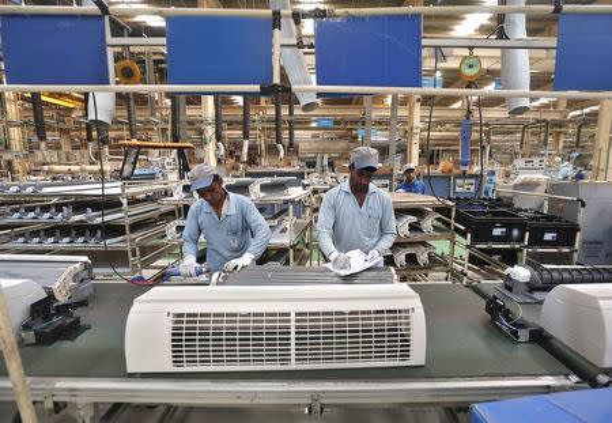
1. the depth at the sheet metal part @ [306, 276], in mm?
Approximately 1512 mm.
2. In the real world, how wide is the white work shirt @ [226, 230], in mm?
Approximately 512 mm.
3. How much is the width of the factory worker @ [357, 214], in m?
Approximately 0.439 m.
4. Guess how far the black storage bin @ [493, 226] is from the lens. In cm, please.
Approximately 323.1 cm.
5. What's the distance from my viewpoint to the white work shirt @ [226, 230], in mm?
Approximately 2210 mm.
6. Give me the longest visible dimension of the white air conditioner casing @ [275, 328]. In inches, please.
Approximately 39.0 in.
